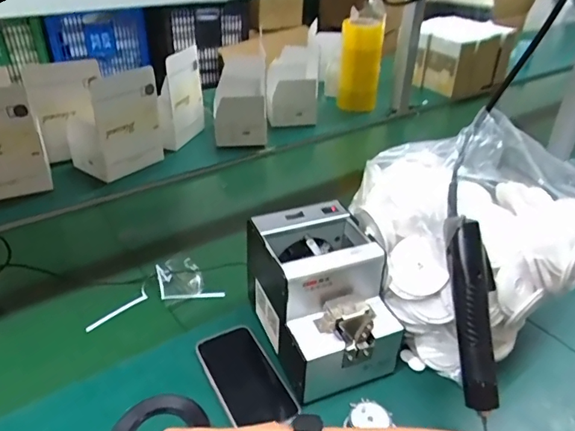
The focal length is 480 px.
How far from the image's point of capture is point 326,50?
1.349m

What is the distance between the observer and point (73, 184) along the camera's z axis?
0.964m

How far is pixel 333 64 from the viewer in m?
1.351

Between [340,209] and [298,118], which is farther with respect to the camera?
[298,118]

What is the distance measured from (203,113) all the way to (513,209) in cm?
76.0

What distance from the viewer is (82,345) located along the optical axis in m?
0.631

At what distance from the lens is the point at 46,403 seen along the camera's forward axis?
567 millimetres

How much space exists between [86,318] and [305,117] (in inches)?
28.84

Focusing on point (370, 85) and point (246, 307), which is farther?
point (370, 85)

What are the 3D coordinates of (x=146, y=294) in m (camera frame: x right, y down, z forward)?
(-0.206, 0.115, 0.701)

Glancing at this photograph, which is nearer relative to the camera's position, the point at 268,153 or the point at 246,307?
the point at 246,307

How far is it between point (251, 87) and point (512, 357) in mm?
829

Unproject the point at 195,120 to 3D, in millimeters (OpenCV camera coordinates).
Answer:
(-217, -226, 1135)

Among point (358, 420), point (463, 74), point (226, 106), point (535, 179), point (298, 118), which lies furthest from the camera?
point (463, 74)

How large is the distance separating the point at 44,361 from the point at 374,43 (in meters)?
1.014

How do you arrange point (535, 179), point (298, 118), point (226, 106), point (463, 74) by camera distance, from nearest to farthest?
point (535, 179), point (226, 106), point (298, 118), point (463, 74)

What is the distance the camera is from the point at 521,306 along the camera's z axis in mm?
543

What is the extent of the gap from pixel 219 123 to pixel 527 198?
679 mm

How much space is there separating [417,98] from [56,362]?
4.169 ft

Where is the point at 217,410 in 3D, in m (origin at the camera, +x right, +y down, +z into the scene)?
(-0.076, 0.214, 0.525)

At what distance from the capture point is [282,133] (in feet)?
4.034

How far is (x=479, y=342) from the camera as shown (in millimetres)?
500

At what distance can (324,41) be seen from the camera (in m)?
1.352
